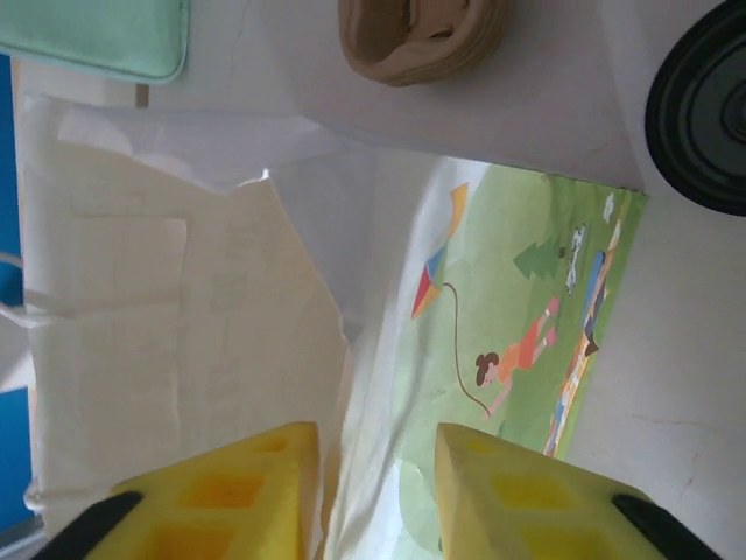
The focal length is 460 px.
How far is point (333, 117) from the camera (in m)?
0.400
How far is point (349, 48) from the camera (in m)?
0.298
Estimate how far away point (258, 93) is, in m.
0.459
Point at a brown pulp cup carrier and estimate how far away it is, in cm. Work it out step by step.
Location: (415, 43)
Endpoints: (342, 43), (499, 43)
Span in pixels = 499 − 342 = 157 px
True span ≈ 10.0 cm
Distance from the camera = focal length × true span ÷ span in pixels = 460 × 10.0 ÷ 157 = 29.3 cm
